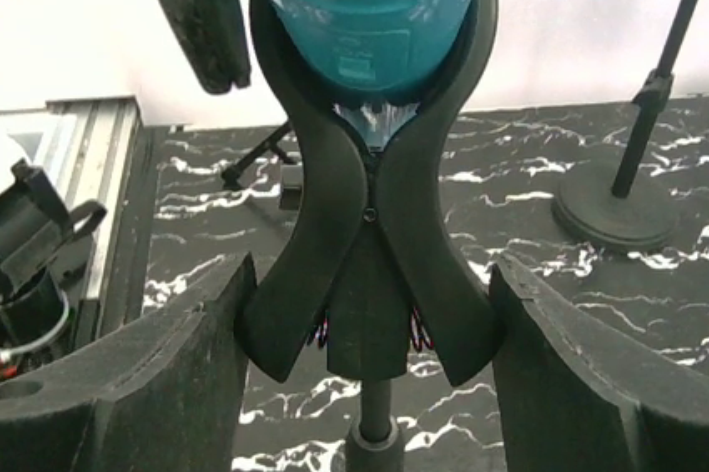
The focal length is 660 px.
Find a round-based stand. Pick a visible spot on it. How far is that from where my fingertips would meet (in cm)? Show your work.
Where the fingertips would meet: pixel (371, 272), depth ~ 14.9 cm
Round-based stand: pixel (638, 220), depth ~ 59.1 cm
Forward = object depth - fingertip depth = 59.1 - 14.9 = 44.2 cm
Right of the fingertips ~ 23.7 cm
Down from the fingertips ~ 1.3 cm
Distance = sqrt(forward**2 + right**2 + down**2) = sqrt(44.2**2 + 23.7**2 + 1.3**2) = 50.2 cm
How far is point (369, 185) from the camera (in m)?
0.114
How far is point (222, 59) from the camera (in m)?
0.065
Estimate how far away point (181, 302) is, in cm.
11.3
